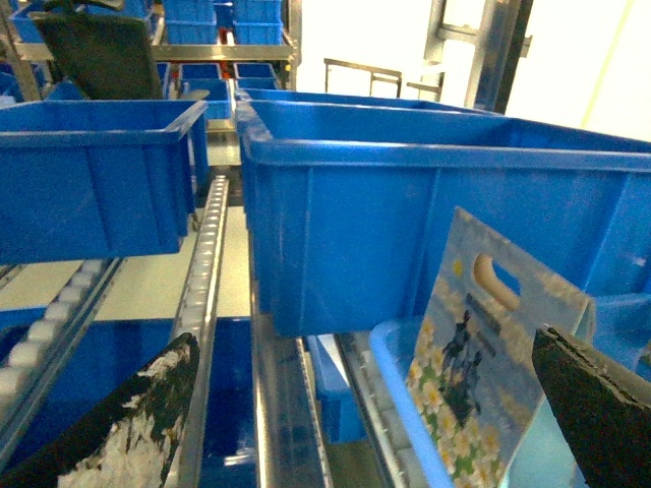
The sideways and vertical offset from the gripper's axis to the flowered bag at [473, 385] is 0.075 m right and 0.122 m down.
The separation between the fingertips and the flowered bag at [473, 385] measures 0.172 m.
